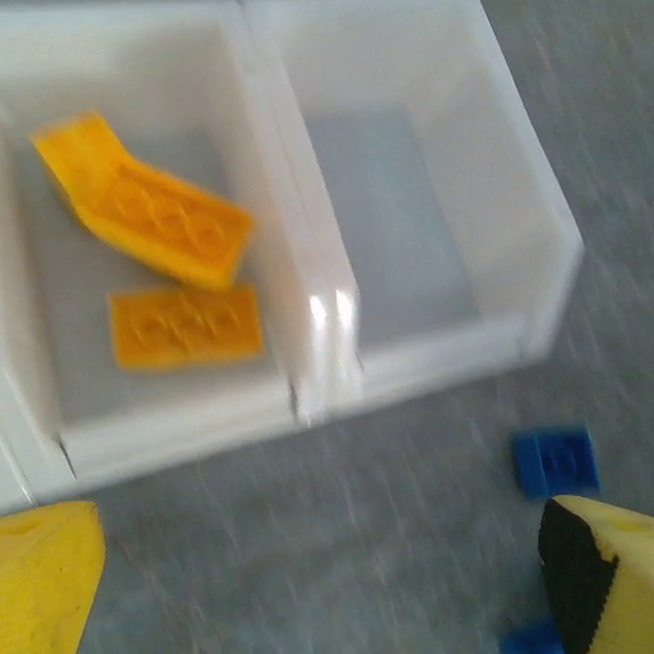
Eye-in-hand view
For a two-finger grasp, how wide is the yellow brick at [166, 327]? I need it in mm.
Somewhere near 34 millimeters.
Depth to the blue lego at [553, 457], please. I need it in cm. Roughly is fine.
The depth is 27 centimeters.
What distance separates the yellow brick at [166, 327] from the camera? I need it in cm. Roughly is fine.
Around 24 centimeters.
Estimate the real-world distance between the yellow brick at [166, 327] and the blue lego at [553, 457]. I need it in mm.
Estimated: 198 millimeters.
